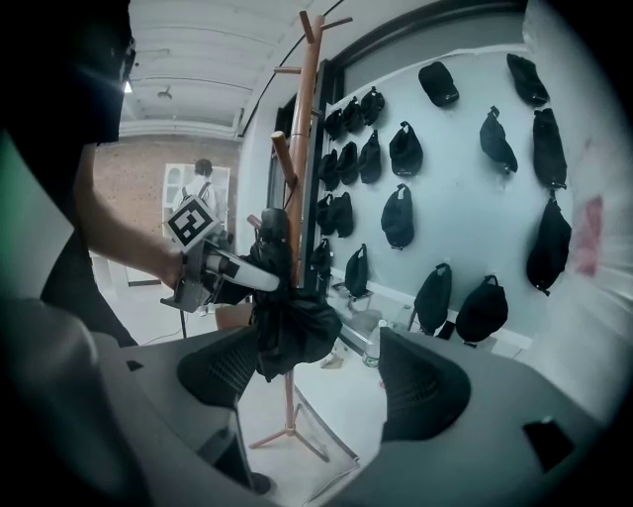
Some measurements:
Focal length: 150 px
Prompt: What's the depth of the stand at (302, 119) in this frame?
Response: 8.6 inches

Prompt: Say the depth of the umbrella at (288, 327).
Response: 8.7 inches

Prompt: Would you say the point at (309, 209) is behind the point at (332, 204), depth-wise, from the camera's view? Reply YES or NO.
Response: YES

Prompt: distance camera the point at (409, 136)
Response: 18.5 inches

Prompt: I want to know how far the point at (237, 135) is from the umbrella at (288, 327).
Response: 117.5 inches

Prompt: I need to know which is nearer the camera, the point at (356, 152) or the point at (228, 276).
Response: the point at (228, 276)

Prompt: Is the point at (237, 135) nearer the camera than the point at (329, 186) is? Reply YES or NO.
Response: NO

Prompt: What's the length of the vector from the stand at (302, 119) to the point at (332, 204)?
Response: 24.0 inches

